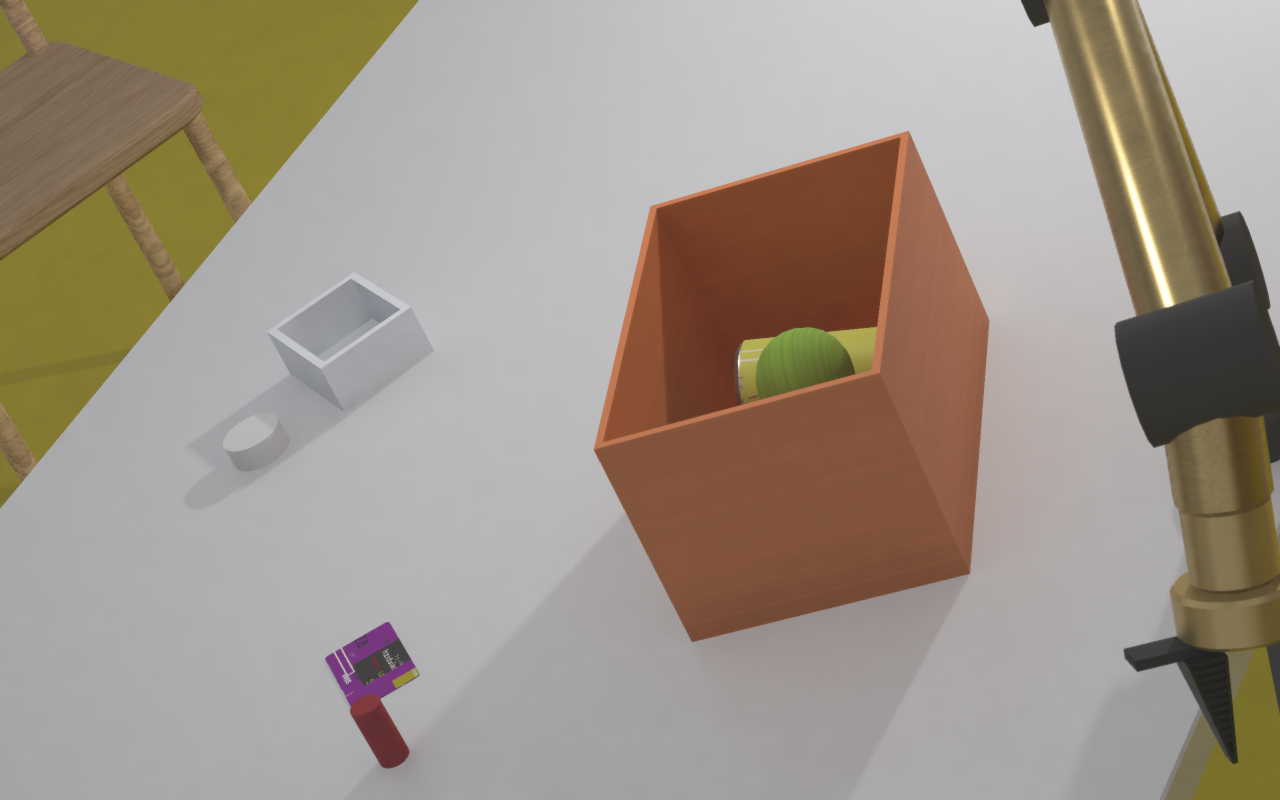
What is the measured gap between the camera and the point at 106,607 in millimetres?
2647

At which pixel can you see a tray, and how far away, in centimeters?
(350,341), 283.7 centimeters

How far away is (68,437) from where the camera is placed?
9.547 ft

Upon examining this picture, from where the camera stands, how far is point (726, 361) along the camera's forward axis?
8.218 feet

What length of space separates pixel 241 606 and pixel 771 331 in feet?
1.501

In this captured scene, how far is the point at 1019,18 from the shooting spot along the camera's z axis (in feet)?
9.286

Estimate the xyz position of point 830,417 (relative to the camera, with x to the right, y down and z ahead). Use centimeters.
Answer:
(12.2, 1.1, 216.7)

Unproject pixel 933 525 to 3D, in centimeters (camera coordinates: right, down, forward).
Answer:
(19.2, 8.2, 220.7)

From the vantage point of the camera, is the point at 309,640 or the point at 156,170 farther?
the point at 156,170

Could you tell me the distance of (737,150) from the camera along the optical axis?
2.842 meters

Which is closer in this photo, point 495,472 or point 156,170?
point 495,472

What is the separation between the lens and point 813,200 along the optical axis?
95.32 inches

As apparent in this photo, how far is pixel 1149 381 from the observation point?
165.5 centimetres

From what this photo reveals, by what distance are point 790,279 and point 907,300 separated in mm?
219

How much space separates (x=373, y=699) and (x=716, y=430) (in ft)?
1.037

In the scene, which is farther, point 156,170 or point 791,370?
point 156,170

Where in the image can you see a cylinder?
[379, 731]

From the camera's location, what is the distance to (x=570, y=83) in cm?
307.9

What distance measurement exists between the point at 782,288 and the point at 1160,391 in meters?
0.832
